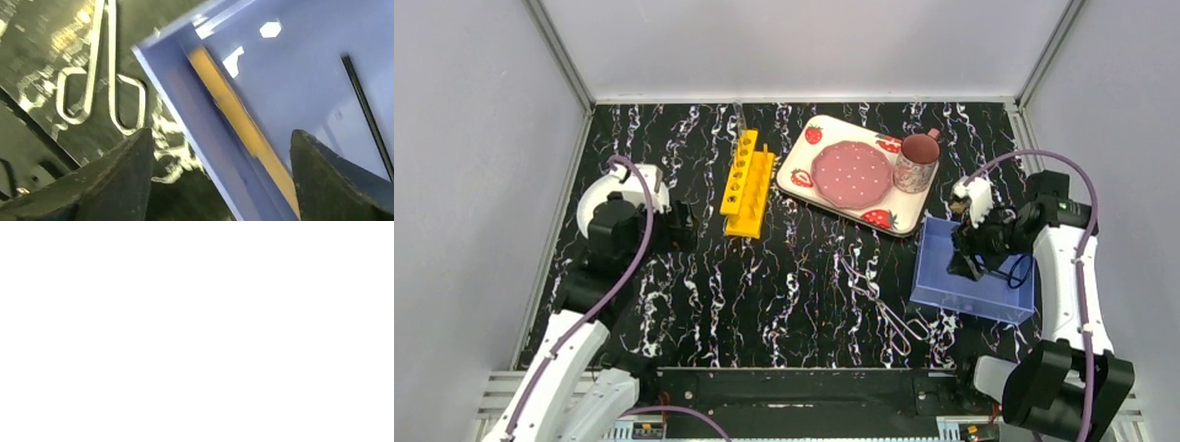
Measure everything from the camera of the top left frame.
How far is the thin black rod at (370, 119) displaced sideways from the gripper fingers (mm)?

Right: 109 mm

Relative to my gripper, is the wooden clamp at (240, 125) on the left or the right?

Right

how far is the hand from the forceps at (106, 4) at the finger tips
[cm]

About 18.8 cm

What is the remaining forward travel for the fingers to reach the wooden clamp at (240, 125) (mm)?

About 73 mm

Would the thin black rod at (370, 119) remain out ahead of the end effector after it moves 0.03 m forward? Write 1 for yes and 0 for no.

1

